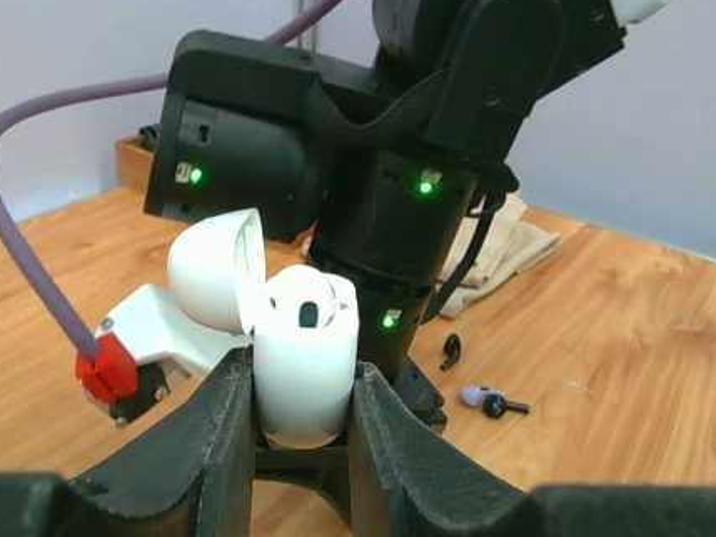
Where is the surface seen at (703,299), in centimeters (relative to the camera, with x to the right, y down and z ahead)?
(31.2, 2.8, 61.4)

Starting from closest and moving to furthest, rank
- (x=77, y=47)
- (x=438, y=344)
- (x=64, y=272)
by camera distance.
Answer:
(x=438, y=344), (x=64, y=272), (x=77, y=47)

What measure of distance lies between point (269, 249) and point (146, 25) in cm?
31.6

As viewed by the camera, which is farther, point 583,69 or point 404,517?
point 583,69

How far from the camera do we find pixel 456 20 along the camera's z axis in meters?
0.208

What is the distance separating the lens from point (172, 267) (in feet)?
0.411

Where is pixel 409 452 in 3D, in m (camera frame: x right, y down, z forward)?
(0.007, 0.025, 0.090)

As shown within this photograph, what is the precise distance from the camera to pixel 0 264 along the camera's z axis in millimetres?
567

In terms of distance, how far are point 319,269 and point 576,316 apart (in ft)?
1.215

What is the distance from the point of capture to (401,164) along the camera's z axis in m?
0.240

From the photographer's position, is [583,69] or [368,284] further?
[368,284]

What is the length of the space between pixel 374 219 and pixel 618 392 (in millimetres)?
318

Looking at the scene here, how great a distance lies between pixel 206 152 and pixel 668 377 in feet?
1.378

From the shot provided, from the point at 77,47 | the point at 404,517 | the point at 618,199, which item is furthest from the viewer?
the point at 618,199

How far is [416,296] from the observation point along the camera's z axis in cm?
26.7

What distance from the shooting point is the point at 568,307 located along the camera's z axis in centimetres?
58.2

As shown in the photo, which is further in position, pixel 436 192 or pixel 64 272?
pixel 64 272

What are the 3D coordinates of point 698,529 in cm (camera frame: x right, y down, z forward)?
(1.7, 1.3, 3.3)

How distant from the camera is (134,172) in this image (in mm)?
720

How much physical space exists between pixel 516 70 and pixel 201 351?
0.494 feet

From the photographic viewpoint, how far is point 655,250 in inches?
27.37

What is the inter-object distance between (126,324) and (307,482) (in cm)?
10.4

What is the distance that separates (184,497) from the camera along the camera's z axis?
68mm
